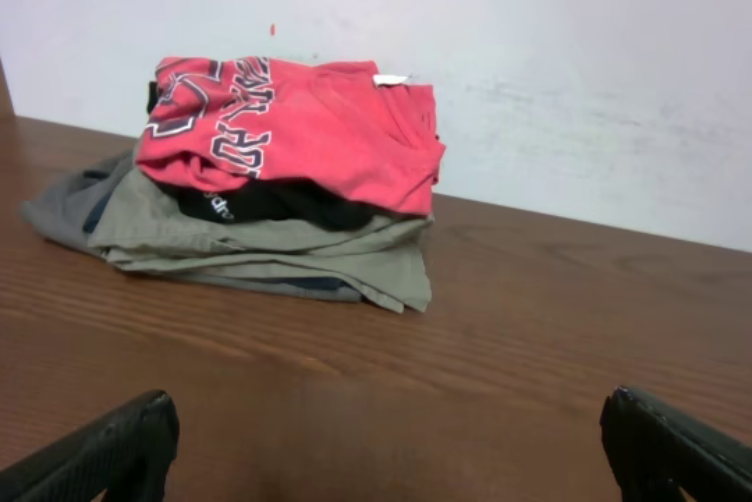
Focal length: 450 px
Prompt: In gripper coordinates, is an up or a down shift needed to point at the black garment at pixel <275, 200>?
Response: down

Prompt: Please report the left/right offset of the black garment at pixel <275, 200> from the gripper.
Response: left by 9.4 cm

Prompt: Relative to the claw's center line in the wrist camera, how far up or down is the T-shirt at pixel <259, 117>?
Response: up by 0.9 cm

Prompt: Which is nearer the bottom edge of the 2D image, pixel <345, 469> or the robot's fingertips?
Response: pixel <345, 469>

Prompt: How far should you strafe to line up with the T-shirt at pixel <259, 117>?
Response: left by 10.7 cm

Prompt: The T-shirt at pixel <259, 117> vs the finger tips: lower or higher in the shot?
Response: higher

